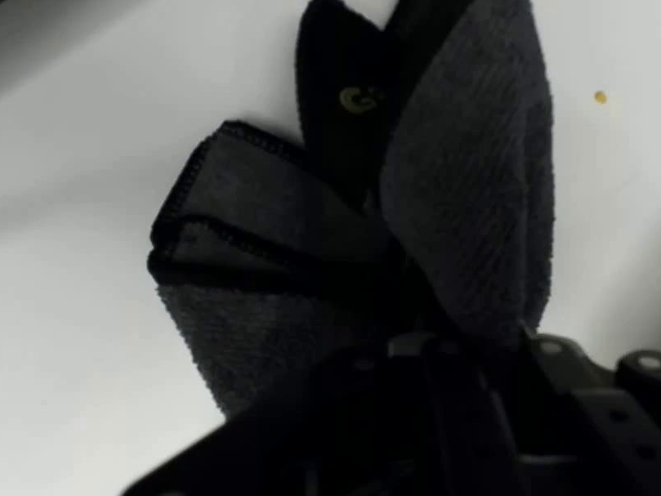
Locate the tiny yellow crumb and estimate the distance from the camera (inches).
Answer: (600, 98), 8.4 inches
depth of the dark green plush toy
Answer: dark green plush toy not visible
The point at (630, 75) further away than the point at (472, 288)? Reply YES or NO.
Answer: YES
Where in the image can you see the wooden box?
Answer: no wooden box in view
